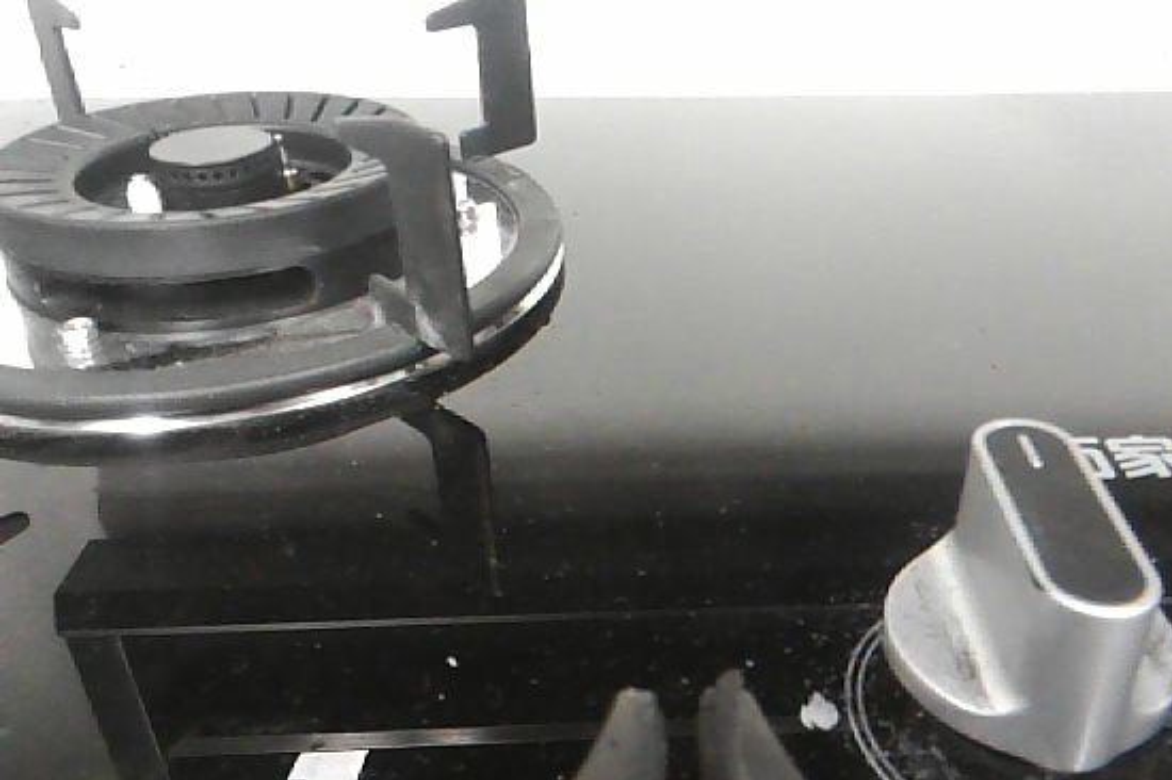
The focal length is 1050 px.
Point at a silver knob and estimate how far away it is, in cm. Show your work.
Position in the image: (1030, 634)
Endpoints: (980, 740), (1111, 501)
Size in pixels = √((1111 - 980)² + (740 - 501)²) = 273 px
Actual size ≈ 3.9 cm
Distance from the camera = focal length × actual size / size in pixels = 1050 × 3.9 / 273 = 15.0 cm
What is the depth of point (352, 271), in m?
0.29
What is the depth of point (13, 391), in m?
0.25
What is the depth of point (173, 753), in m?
0.17
